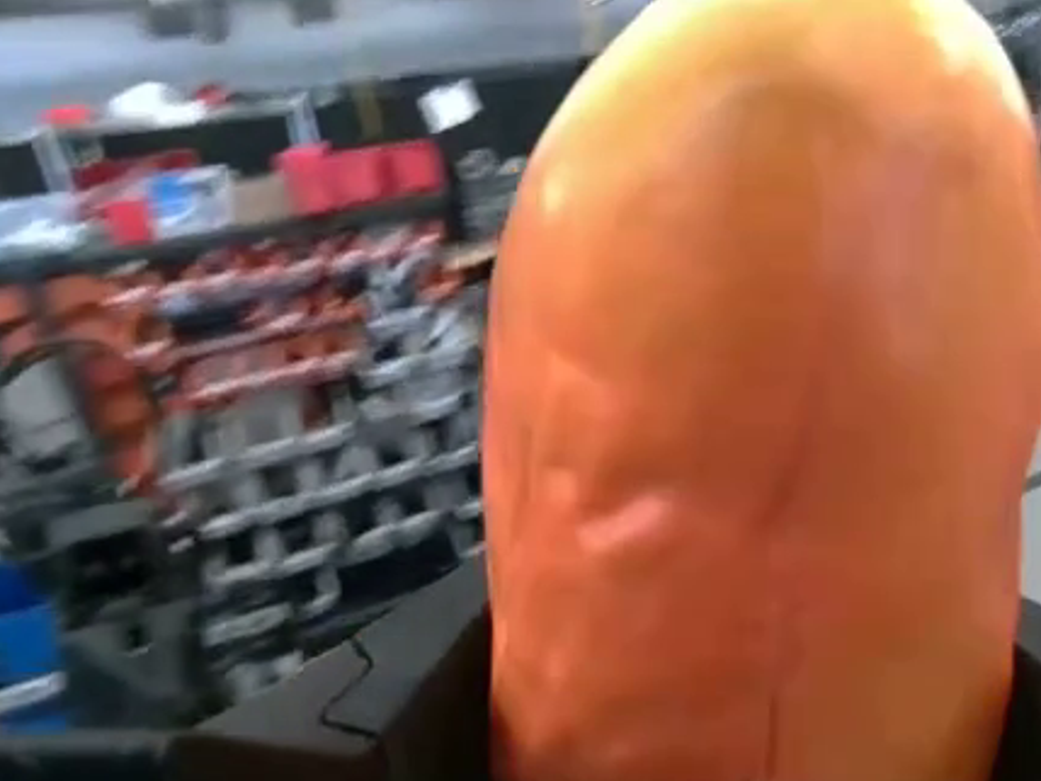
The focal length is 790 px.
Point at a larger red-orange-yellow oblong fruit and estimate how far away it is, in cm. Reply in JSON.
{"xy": [768, 345], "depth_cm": 6.1}
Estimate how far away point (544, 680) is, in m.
0.069
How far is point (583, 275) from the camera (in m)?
0.065
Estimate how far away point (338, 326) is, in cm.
218.3
